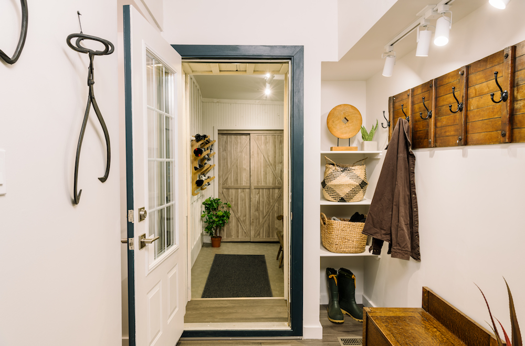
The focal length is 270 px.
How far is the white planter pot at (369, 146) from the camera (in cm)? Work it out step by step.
Endpoints: (361, 145), (376, 145)
Actual size ~ 13.2 cm
Size in the image = 376 - 361 = 15 px
Distance = focal length * actual size / size in the image = 270 * 13.2 / 15 = 237.6 cm
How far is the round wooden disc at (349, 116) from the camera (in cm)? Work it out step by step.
Endpoints: (326, 121), (362, 121)
Actual size ~ 31.1 cm
Size in the image = 362 - 326 = 36 px
Distance = focal length * actual size / size in the image = 270 * 31.1 / 36 = 233.2 cm
